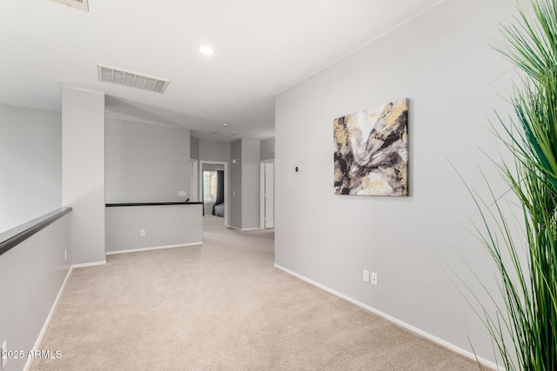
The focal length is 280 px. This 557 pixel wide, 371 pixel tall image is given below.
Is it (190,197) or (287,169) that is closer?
(287,169)

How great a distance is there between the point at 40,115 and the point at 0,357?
5.21 m

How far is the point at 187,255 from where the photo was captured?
491 cm

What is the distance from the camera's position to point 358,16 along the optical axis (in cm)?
232

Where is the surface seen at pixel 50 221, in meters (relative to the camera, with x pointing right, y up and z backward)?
(-2.06, -0.32, -2.54)

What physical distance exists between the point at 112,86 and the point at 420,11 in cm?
383

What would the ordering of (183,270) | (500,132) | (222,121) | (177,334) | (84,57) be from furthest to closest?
(222,121) → (183,270) → (84,57) → (177,334) → (500,132)

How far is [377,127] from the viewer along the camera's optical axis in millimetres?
2566

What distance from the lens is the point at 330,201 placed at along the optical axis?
3172 millimetres

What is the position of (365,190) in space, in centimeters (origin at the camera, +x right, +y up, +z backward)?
(83, -5, -269)

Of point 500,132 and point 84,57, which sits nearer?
point 500,132

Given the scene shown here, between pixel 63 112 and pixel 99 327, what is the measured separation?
314cm

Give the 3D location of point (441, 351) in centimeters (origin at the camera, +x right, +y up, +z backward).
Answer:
(118, -120, -204)

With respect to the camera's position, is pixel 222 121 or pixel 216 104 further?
pixel 222 121

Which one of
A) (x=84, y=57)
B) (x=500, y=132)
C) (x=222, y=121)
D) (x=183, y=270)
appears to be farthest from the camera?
(x=222, y=121)

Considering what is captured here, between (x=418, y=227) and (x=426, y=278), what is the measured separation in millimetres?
401

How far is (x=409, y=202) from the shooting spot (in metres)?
2.34

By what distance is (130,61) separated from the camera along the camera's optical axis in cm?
316

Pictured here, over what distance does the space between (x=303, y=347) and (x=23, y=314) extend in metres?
1.87

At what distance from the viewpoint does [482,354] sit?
1.90 meters

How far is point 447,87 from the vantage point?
2088 mm

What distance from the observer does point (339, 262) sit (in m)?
3.03

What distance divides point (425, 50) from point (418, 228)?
1.43m
